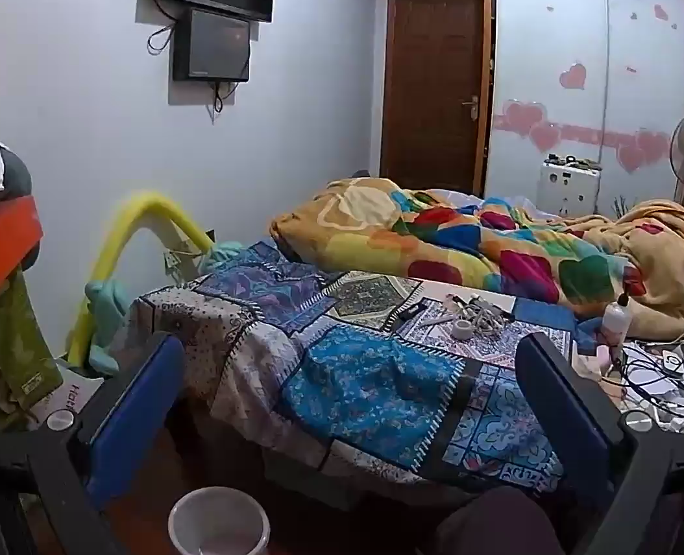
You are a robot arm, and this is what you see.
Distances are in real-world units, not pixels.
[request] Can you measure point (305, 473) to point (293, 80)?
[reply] approximately 78.2 inches
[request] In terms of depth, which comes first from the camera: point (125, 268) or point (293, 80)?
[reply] point (125, 268)
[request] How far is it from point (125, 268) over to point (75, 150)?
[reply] approximately 18.7 inches
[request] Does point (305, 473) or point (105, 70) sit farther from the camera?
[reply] point (105, 70)
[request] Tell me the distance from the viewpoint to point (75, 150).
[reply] approximately 40.0 inches
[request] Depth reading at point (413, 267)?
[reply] approximately 38.8 inches
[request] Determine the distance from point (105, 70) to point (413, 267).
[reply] approximately 45.6 inches
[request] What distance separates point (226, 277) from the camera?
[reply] approximately 32.7 inches
